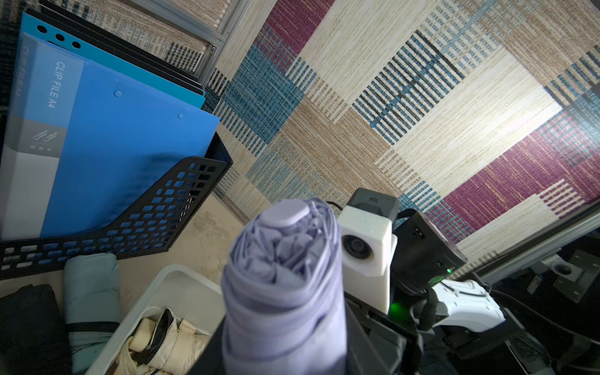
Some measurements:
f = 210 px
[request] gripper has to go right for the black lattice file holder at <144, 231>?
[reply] no
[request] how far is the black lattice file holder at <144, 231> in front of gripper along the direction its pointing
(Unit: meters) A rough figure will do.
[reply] 0.25 metres
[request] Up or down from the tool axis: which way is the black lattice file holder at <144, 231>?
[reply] down
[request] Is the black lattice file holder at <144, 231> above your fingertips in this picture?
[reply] yes
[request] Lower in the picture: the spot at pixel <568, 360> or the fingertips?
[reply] the spot at pixel <568, 360>
